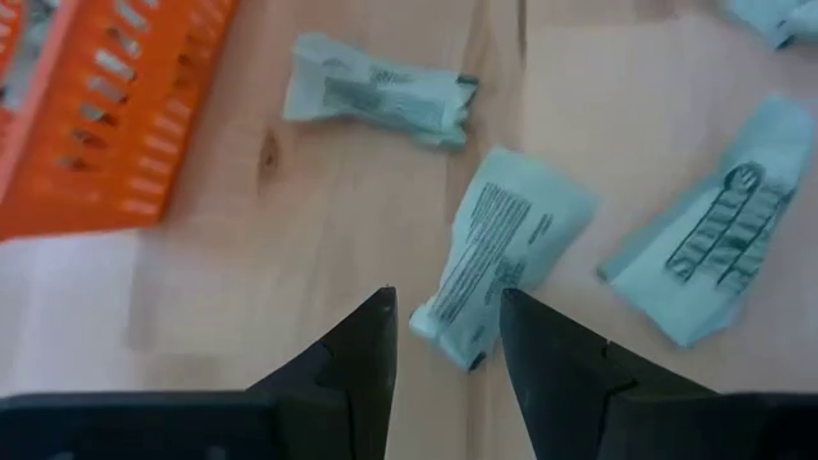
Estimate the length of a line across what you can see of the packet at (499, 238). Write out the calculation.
Real size ≈ 6.2 cm
Edge pixels: (424, 338), (552, 170)
Size in the image = √((552 − 424)² + (338 − 170)²) = 211 px
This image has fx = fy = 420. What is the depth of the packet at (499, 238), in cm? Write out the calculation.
Distance = focal length × real size ÷ size in the image = 420 × 6.2 ÷ 211 = 12.3 cm
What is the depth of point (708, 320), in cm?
10.5
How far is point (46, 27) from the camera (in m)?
0.134
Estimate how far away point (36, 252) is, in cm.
15.3
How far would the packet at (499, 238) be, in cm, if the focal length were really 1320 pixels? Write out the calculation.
Distance = focal length × real size ÷ size in the image = 1320 × 6.2 ÷ 211 = 38.8 cm
